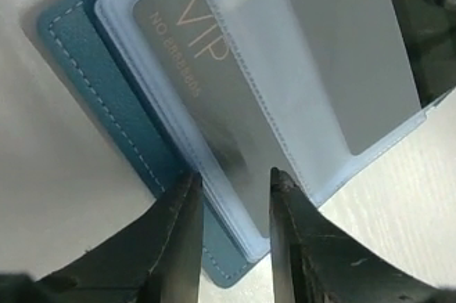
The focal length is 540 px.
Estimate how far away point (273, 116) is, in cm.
15.7
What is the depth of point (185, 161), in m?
0.148
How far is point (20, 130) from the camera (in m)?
0.128
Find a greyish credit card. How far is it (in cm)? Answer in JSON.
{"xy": [173, 17], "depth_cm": 13.4}
